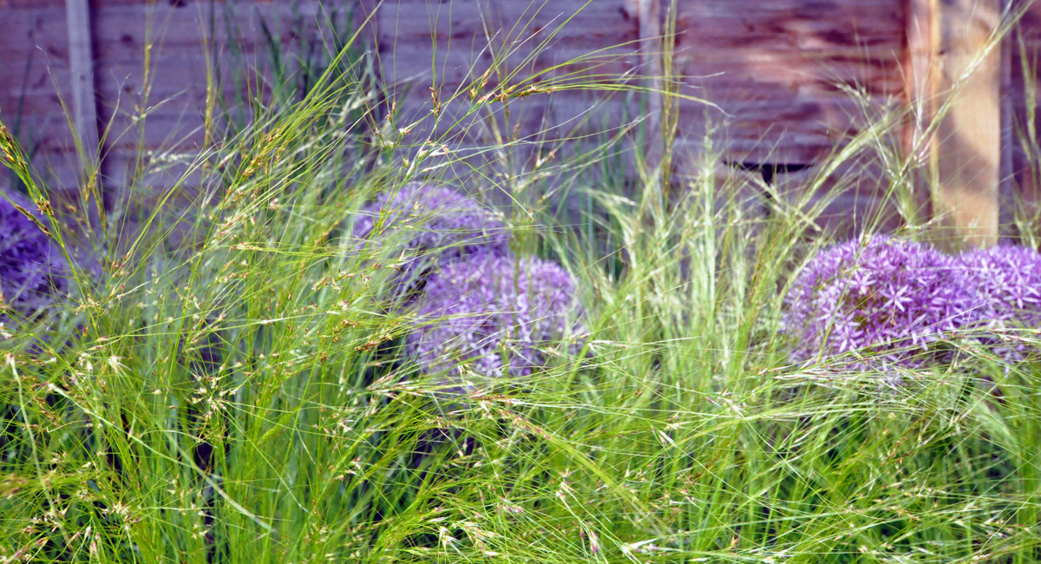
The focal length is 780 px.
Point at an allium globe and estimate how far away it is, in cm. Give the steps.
Pixel: (879, 303)
Opposite edges: (785, 313), (972, 292)
Span in the image = √((972 - 785)² + (313 - 292)²) = 188 px
Actual span ≈ 16.5 cm
Distance = focal length · actual span / span in the image = 780 · 16.5 / 188 = 68.5 cm
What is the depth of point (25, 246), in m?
0.745
